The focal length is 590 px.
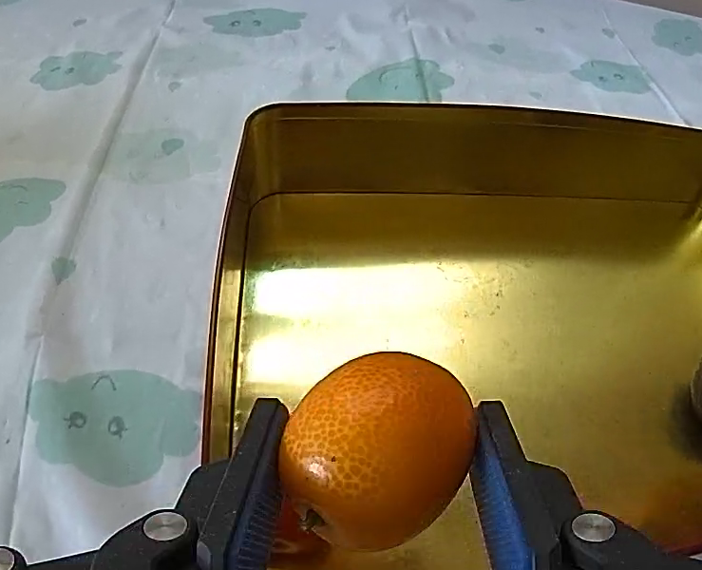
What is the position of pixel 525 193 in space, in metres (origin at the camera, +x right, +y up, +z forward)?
(0.081, 0.042, 0.260)

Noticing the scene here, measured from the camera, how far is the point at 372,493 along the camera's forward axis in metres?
0.097

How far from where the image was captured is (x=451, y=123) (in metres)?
0.230

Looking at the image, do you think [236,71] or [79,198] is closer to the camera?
[79,198]

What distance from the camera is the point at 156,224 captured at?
0.245 meters

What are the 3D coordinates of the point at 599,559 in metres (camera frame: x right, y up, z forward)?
(0.034, -0.038, 0.069)

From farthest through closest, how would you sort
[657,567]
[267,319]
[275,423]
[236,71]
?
[236,71]
[267,319]
[275,423]
[657,567]

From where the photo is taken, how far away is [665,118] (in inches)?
12.74

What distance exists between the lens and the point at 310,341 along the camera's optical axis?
0.696ft

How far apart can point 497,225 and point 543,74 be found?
15.6cm

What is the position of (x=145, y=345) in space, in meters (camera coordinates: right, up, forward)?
(-0.076, -0.023, 0.207)

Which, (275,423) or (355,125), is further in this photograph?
(355,125)

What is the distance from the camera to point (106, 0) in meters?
0.385

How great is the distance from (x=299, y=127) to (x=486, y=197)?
9.2 cm

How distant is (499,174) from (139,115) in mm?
192

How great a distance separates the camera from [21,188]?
0.840 ft

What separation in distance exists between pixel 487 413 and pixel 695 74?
1.291 feet

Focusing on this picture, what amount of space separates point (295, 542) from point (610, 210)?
0.204m

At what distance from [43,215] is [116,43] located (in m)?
0.163

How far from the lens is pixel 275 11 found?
0.373 m

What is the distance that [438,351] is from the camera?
21.1 centimetres

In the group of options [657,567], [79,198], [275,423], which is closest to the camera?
[657,567]

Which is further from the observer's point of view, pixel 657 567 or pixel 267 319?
pixel 267 319
